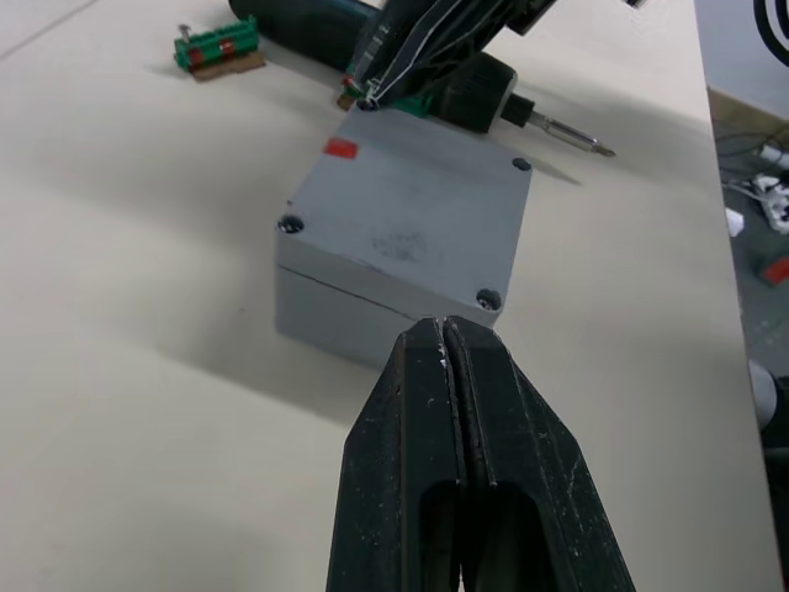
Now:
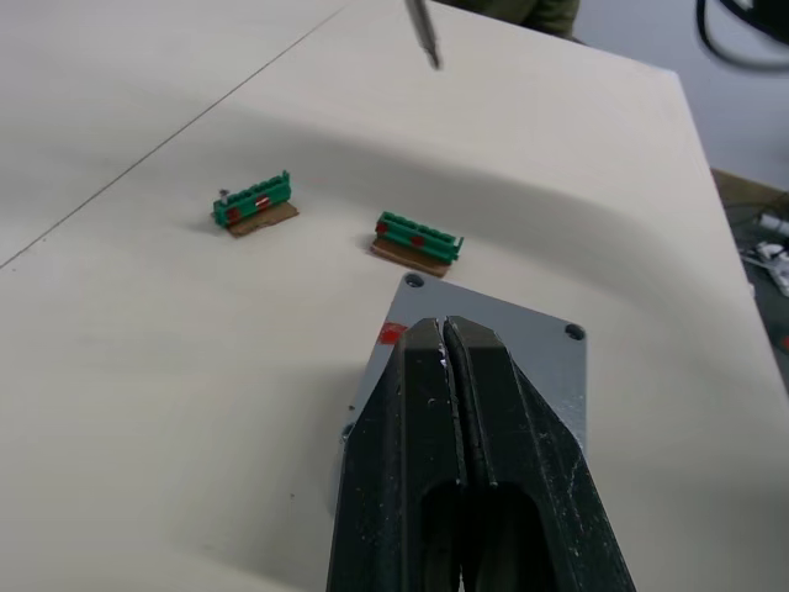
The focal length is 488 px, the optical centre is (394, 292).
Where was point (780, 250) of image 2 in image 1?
[776, 183]
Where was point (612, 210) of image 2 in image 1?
[589, 89]
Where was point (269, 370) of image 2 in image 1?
[223, 198]
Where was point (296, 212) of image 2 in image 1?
[263, 63]
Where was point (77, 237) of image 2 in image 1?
[32, 67]
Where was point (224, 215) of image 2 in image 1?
[186, 55]
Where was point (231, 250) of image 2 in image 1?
[193, 93]
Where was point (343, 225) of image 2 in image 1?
[310, 79]
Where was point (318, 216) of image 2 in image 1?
[285, 69]
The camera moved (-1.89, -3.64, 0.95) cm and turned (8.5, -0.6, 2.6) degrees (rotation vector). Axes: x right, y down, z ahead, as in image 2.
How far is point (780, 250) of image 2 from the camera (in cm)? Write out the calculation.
Match in image 1: (776, 183)
Lens distortion: too large to triangulate
Depth ≈ 133.3 cm
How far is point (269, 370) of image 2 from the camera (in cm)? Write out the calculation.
Match in image 1: (223, 198)
Lens distortion: small
Without the rotation = (223, 198) rotated by (-8.5, 0.6, -2.6) degrees = (229, 279)
Disparity in y = 279 - 370 = -91 px
Pixels from centre = 279 - 292 = -13 px
Depth = (focal length · move down - pixels from centre · move ahead) / disparity = (488 · (-3.64) - (-13) · 0.95) / (-91) = (-1776.32 - (-12.35)) / (-91) = -1763.97 / (-91) = 19.4 cm
